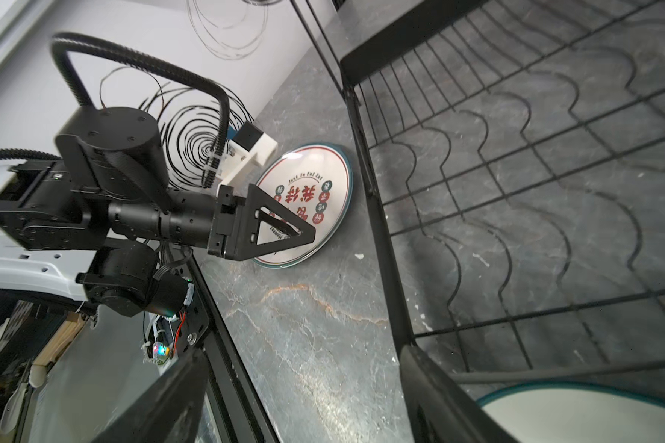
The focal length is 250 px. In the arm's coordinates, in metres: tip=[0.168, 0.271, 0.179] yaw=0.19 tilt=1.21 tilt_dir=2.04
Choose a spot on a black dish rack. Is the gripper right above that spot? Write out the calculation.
Black dish rack: pixel (506, 94)
Where the gripper would land: (418, 392)
Error right in the picture ≈ 0.163 m
Error up in the picture ≈ 0.245 m
Picture right, in the arm's axes = (cos(yaw), sin(yaw)) = (cos(0.19), sin(0.19)) = (0.982, 0.189)
Picture up, in the arm's axes = (-sin(yaw), cos(yaw)) = (-0.189, 0.982)
Move = error right × picture right + error up × picture up = 0.163 × (0.982, 0.189) + 0.245 × (-0.189, 0.982) = (0.114, 0.271) m
Target = tip + move = (0.168, 0.271) + (0.114, 0.271) = (0.282, 0.542) m
Distance to move = √(0.114² + 0.271²) = 0.294 m
Lined up (within 0.02 m)? 0.294 ≥ 0.02, so no
